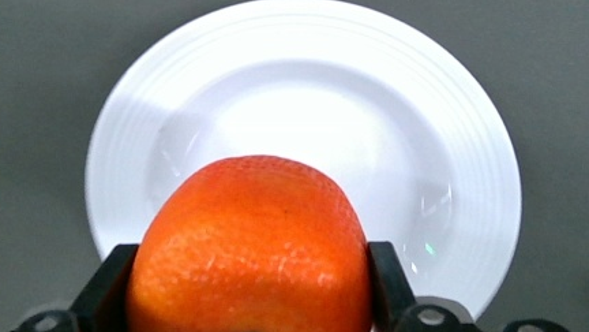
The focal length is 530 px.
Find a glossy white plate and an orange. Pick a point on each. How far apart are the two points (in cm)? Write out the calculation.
Glossy white plate: at (299, 82), depth ≈ 27.2 cm
Orange: at (250, 282), depth ≈ 12.0 cm
Gap across the image ≈ 4.9 cm
Depth gap = 27.2 - 12.0 = 15.2 cm
Straight-line distance = √(gap across the image² + depth gap²) = √(4.9² + 15.2²) = 16.0 cm
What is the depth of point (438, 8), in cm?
27.0
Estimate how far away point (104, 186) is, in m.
0.275
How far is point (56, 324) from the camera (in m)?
0.112
